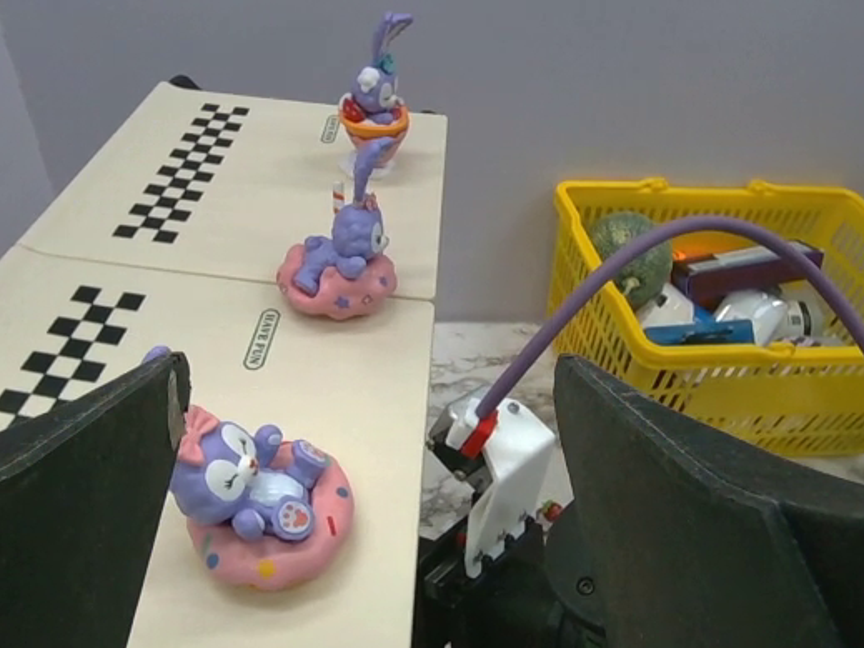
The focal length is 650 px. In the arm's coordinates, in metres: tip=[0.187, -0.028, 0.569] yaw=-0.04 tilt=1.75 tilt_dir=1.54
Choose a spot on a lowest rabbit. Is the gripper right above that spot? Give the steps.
Lowest rabbit: at (260, 497)
Going straight down, the gripper lands at: (347, 618)
Gap right in the image ~ -0.034 m
Gap up in the image ~ 0.033 m
Image right, in the arm's axes = (cos(yaw), sin(yaw)) = (cos(-0.04), sin(-0.04)) = (0.999, -0.040)
Image up, in the arm's axes = (-sin(yaw), cos(yaw)) = (0.040, 0.999)
Move = gap right * image right + gap up * image up = -0.034 * (0.999, -0.040) + 0.033 * (0.040, 0.999) = (-0.033, 0.034) m
Target = tip + move = (0.187, -0.028) + (-0.033, 0.034) = (0.154, 0.006) m
Distance to move = sqrt((-0.033)**2 + 0.034**2) = 0.047 m
Lined up (within 0.02 m)? 0.047 >= 0.02, so no
